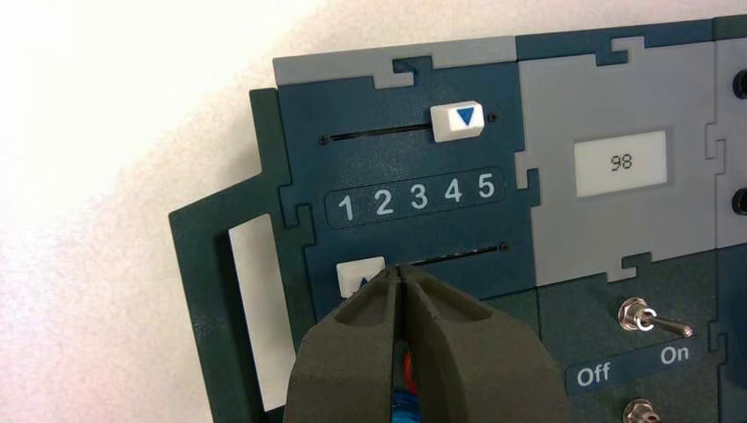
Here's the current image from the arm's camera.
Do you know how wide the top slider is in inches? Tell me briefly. About 0.7 in, judging by the image.
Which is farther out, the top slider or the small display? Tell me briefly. That's the small display.
